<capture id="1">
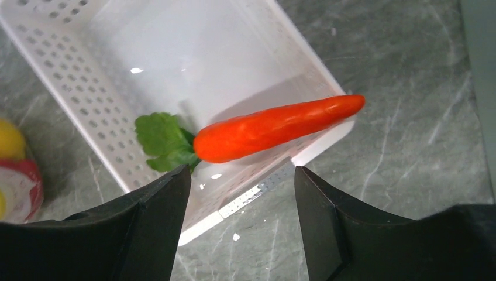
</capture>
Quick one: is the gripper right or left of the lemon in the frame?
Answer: right
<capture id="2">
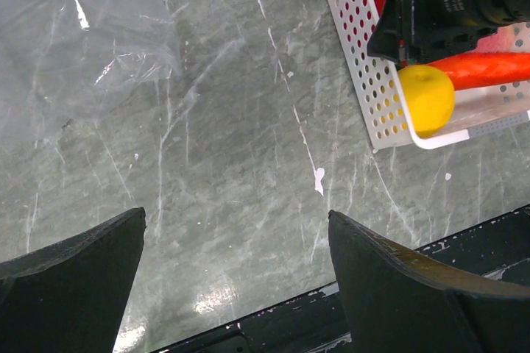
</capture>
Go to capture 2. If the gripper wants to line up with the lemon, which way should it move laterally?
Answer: right
